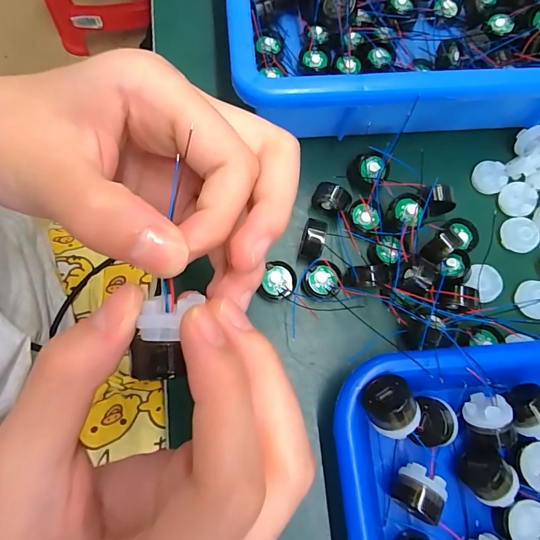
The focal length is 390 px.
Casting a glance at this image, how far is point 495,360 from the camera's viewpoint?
185 millimetres

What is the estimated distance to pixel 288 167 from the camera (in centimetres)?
12.4

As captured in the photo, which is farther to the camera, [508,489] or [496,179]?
[496,179]

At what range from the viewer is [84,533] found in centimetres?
10.3

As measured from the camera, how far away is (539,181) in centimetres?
22.6

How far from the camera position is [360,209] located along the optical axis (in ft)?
0.729

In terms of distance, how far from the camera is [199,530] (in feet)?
0.278

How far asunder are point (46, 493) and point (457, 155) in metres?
0.261

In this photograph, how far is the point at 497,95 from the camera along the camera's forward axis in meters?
0.194

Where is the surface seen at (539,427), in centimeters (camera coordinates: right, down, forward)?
(12.8, 7.4, 18.6)

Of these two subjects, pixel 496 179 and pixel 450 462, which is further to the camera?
pixel 496 179

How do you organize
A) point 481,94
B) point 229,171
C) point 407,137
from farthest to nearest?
point 407,137, point 481,94, point 229,171

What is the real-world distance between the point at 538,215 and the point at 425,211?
8.0 centimetres

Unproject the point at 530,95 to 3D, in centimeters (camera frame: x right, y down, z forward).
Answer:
(13.8, -9.3, 19.6)

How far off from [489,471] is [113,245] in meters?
0.186

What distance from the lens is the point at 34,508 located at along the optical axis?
0.105 m

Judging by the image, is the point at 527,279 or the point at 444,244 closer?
the point at 444,244

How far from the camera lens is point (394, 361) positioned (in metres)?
0.183

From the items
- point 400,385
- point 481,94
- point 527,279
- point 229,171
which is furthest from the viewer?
point 527,279

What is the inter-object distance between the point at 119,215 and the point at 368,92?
0.458ft

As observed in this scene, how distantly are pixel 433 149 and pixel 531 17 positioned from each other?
0.357ft

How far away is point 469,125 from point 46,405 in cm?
26.5

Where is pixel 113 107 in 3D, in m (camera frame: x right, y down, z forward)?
(-0.047, -0.049, 0.116)
